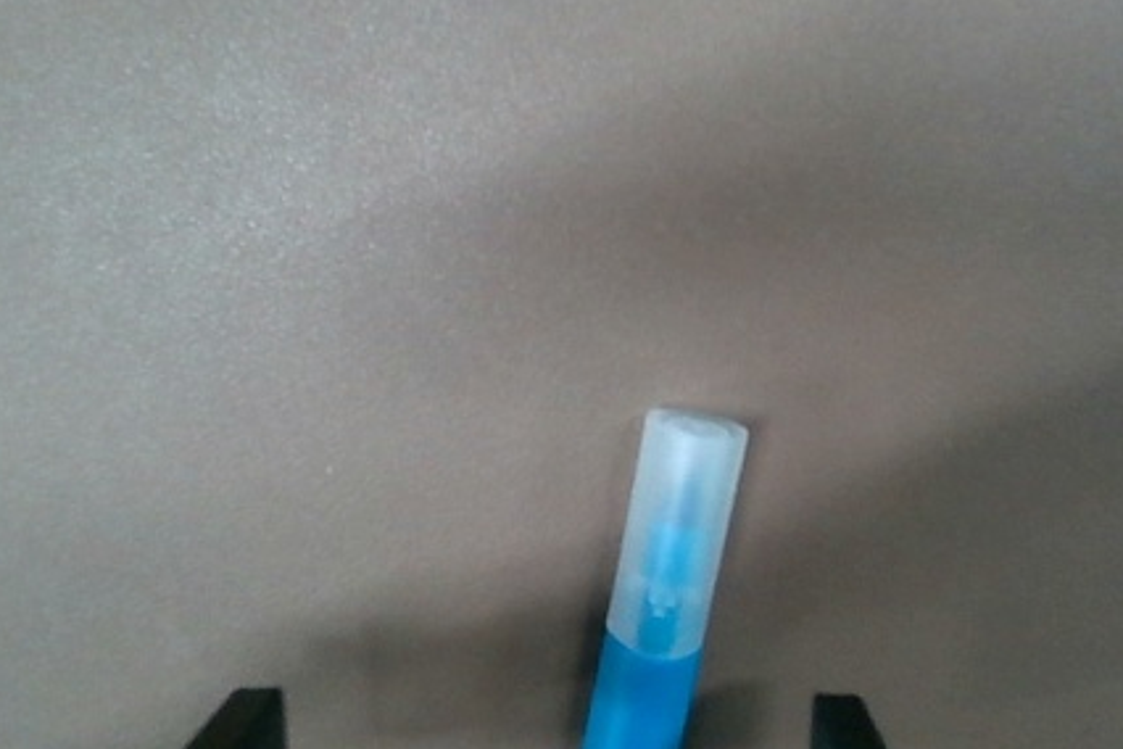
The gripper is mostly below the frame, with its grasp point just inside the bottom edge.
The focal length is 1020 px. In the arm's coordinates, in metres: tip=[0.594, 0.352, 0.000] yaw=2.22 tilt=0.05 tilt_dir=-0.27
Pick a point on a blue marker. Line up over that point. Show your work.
Blue marker: pixel (655, 723)
Where the gripper would land: (562, 713)
Offset right in the picture ≈ 0.014 m
Offset up in the picture ≈ 0.004 m
Picture right, in the arm's axes = (cos(yaw), sin(yaw)) = (cos(2.22), sin(2.22)) = (-0.605, 0.797)
Picture up, in the arm's axes = (-sin(yaw), cos(yaw)) = (-0.797, -0.605)
Move = offset right * picture right + offset up * picture up = 0.014 * (-0.605, 0.797) + 0.004 * (-0.797, -0.605) = (-0.012, 0.009) m
Target = tip + move = (0.594, 0.352) + (-0.012, 0.009) = (0.582, 0.361) m
Distance to move = sqrt((-0.012)^2 + 0.009^2) = 0.015 m
Lined up already (within 0.02 m)? 0.015 < 0.02, so yes
